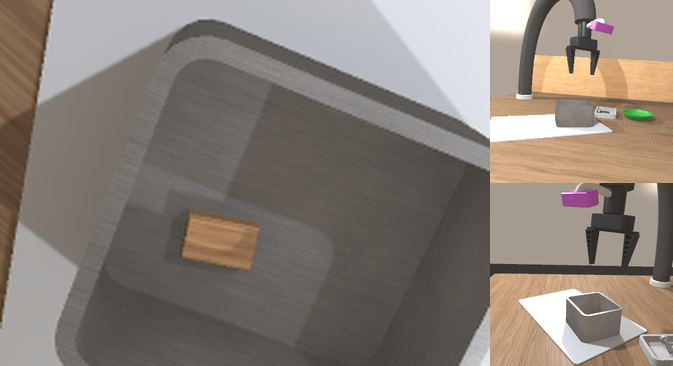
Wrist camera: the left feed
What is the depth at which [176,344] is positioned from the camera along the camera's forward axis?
0.883ft

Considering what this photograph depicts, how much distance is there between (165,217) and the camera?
29.2 centimetres

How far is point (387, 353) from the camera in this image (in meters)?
0.295

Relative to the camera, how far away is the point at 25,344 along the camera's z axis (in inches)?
12.02

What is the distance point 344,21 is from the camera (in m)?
0.279
